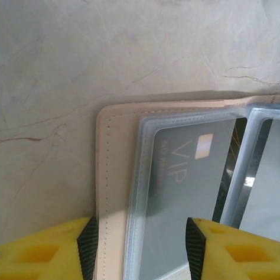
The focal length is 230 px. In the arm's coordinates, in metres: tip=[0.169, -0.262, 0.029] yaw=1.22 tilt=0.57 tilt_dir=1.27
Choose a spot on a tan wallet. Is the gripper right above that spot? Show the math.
Tan wallet: pixel (109, 176)
Going straight down, the gripper lands at: (131, 218)
Offset right in the picture ≈ -0.005 m
Offset up in the picture ≈ 0.020 m
Picture right, in the arm's axes = (cos(yaw), sin(yaw)) = (cos(1.22), sin(1.22)) = (0.344, 0.939)
Picture up, in the arm's axes = (-sin(yaw), cos(yaw)) = (-0.939, 0.344)
Move = offset right × picture right + offset up × picture up = -0.005 × (0.344, 0.939) + 0.020 × (-0.939, 0.344) = (-0.020, 0.002) m
Target = tip + move = (0.169, -0.262) + (-0.020, 0.002) = (0.149, -0.260) m
Length of the move = √((-0.020)² + 0.002²) = 0.02010 m
Lined up (within 0.02 m)? 0.02010 ≥ 0.02, so no
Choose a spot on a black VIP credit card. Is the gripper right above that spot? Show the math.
Black VIP credit card: pixel (190, 171)
Going straight down, the gripper lands at: (131, 218)
Offset right in the picture ≈ 0.028 m
Offset up in the picture ≈ 0.017 m
Picture right, in the arm's axes = (cos(yaw), sin(yaw)) = (cos(1.22), sin(1.22)) = (0.344, 0.939)
Picture up, in the arm's axes = (-sin(yaw), cos(yaw)) = (-0.939, 0.344)
Move = offset right × picture right + offset up × picture up = 0.028 × (0.344, 0.939) + 0.017 × (-0.939, 0.344) = (-0.006, 0.032) m
Target = tip + move = (0.169, -0.262) + (-0.006, 0.032) = (0.163, -0.230) m
Length of the move = √((-0.006)² + 0.032²) = 0.033 m
Lined up (within 0.02 m)? 0.033 ≥ 0.02, so no
